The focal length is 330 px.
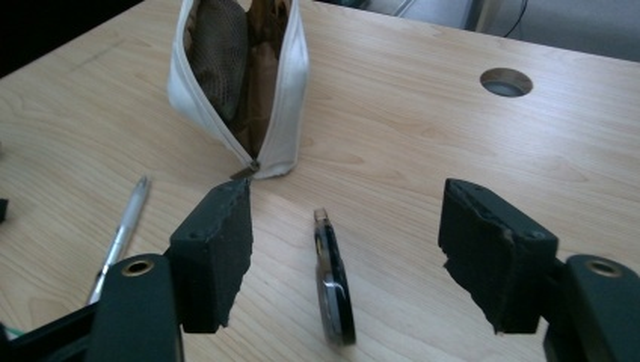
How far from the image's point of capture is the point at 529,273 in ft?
0.228

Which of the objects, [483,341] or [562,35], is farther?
[562,35]

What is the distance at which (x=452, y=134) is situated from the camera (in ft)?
0.969

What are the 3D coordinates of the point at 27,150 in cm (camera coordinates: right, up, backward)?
(-29.5, 3.1, -33.0)

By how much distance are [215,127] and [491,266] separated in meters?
0.193

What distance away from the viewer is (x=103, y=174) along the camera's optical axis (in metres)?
0.300

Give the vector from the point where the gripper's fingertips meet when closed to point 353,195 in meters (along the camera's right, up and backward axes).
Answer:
(0.019, -0.005, -0.152)

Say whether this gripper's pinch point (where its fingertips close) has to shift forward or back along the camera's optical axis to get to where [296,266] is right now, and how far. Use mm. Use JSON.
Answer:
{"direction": "forward", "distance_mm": 119}

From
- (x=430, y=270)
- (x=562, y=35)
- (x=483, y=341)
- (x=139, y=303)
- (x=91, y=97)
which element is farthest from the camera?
(x=562, y=35)

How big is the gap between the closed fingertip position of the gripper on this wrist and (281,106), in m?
0.133

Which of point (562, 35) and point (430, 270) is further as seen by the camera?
point (562, 35)

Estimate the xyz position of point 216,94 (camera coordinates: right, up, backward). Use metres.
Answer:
(-0.075, 0.063, -0.240)

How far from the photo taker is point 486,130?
29.5 centimetres

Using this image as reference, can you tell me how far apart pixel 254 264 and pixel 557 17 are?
2008mm

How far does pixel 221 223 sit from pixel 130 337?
0.030 metres

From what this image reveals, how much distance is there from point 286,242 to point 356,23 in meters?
0.324

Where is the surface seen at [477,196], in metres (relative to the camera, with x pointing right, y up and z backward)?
(0.042, -0.004, -0.087)

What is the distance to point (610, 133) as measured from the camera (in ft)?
0.925

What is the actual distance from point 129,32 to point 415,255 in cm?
49.4

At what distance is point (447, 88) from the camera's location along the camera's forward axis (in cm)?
33.6

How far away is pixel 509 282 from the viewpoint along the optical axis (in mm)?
71

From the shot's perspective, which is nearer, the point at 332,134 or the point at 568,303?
the point at 568,303

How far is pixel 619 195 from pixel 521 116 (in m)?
0.098

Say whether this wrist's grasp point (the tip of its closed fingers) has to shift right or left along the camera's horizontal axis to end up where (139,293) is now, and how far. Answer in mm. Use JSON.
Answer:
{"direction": "left", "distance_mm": 42}

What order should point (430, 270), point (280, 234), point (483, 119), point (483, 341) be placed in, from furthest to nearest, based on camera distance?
point (483, 119), point (280, 234), point (430, 270), point (483, 341)

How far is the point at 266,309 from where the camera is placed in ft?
0.704

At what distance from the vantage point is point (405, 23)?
1.383ft
